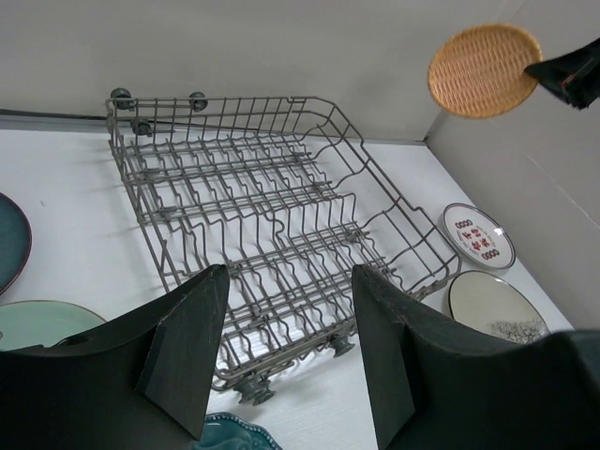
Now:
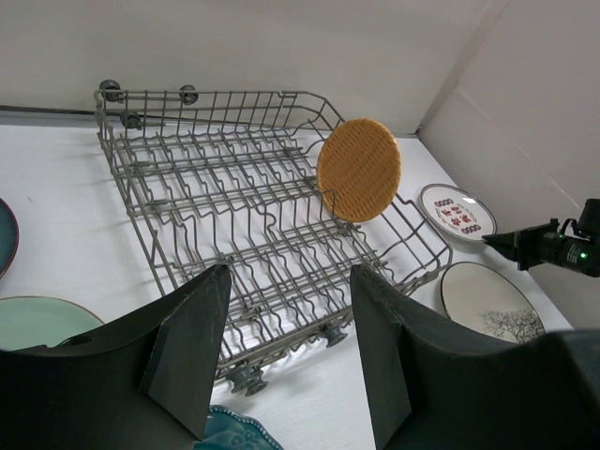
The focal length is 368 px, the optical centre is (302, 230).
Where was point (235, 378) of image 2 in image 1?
[243, 389]
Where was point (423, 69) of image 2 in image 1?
hidden
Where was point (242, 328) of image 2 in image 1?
[249, 335]
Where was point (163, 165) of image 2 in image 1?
[173, 172]
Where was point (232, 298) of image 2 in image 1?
[240, 306]
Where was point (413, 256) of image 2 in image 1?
[422, 263]
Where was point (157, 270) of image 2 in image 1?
[166, 277]
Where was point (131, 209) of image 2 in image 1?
[141, 216]
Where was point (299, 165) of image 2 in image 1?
[308, 171]
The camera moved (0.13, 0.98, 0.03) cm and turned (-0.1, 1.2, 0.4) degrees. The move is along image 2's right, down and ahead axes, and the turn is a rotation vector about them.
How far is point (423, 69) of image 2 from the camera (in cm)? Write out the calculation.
Match in image 1: hidden, so can't triangulate
Depth by eye ≈ 86.9 cm
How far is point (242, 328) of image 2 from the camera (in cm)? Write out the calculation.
Match in image 1: (249, 335)
Lens distortion: small
Without the rotation = (249, 335) rotated by (0.1, -1.2, -0.4) degrees = (242, 335)
Disparity in y = 335 - 328 = 7 px, too small to triangulate
Depth by eye ≈ 47.3 cm
